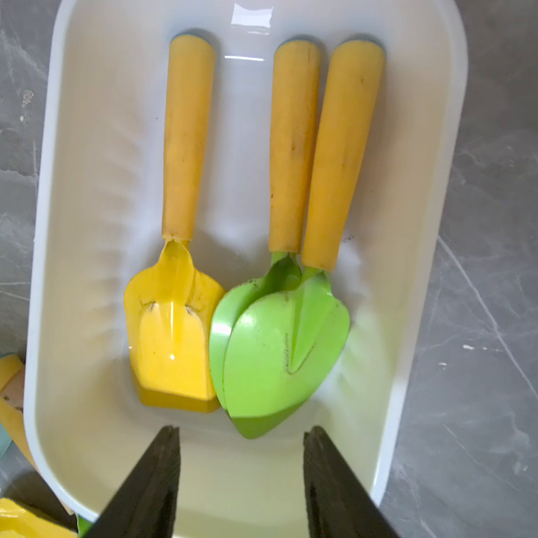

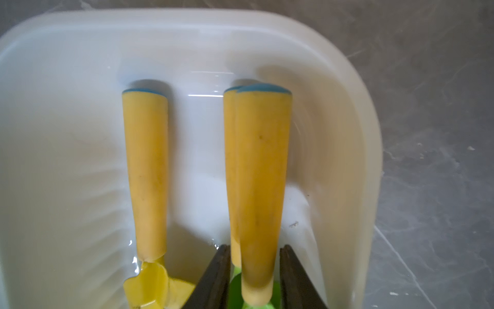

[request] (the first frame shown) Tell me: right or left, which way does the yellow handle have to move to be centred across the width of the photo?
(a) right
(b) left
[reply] (b) left
